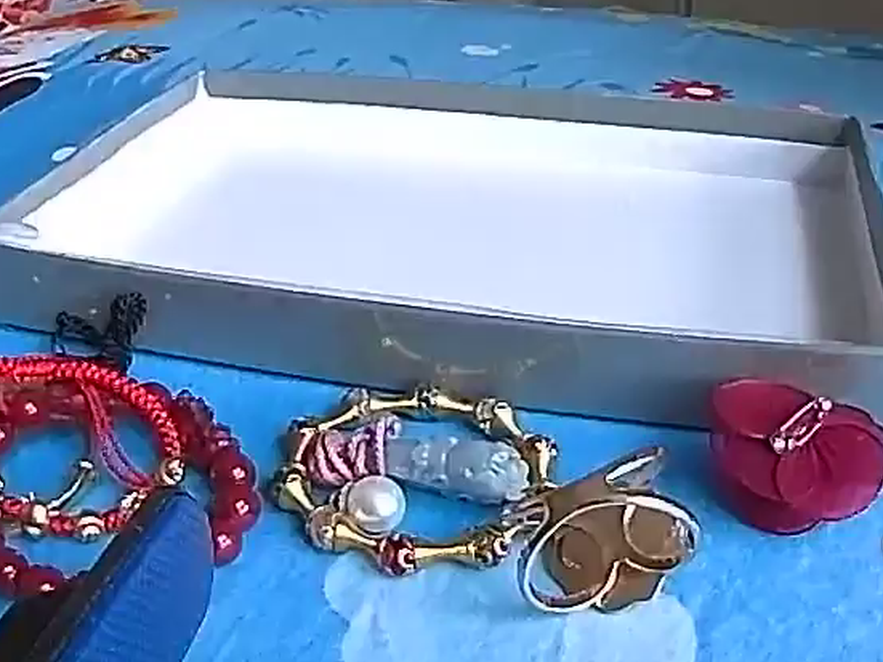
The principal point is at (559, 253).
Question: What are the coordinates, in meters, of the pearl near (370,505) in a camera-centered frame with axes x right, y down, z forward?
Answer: (-0.047, 0.063, 0.226)

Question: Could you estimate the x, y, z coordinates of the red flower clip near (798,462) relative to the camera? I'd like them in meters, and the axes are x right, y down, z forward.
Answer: (0.054, 0.053, 0.226)

